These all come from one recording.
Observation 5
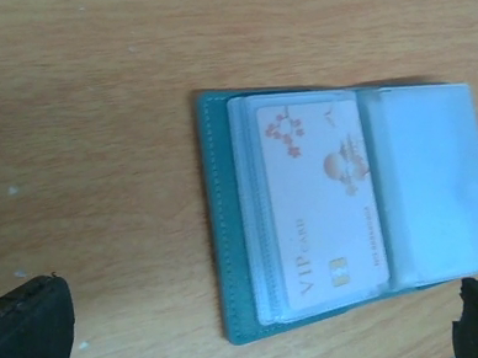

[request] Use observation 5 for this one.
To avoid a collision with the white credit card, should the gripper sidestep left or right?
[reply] left
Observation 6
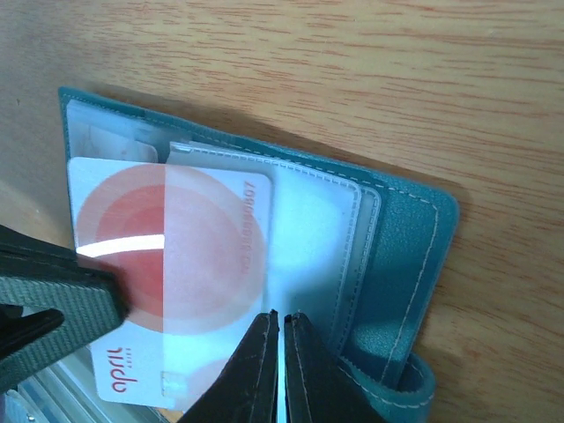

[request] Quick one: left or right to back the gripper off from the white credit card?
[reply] right
